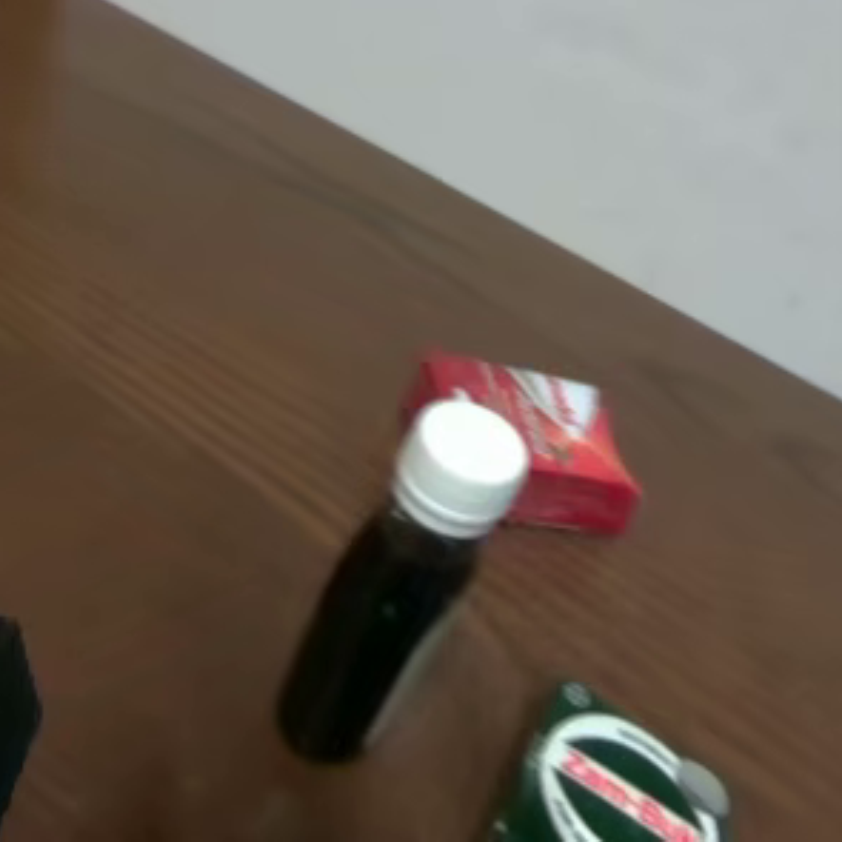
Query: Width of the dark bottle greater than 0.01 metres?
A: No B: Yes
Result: B
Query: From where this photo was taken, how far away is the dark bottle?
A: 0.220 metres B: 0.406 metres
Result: A
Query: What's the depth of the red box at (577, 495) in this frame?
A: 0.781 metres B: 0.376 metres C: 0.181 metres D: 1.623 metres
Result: B
